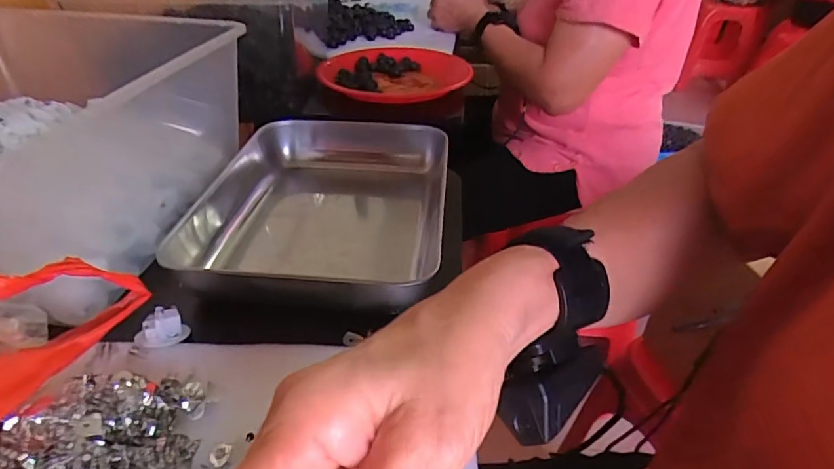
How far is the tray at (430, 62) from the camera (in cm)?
74.3
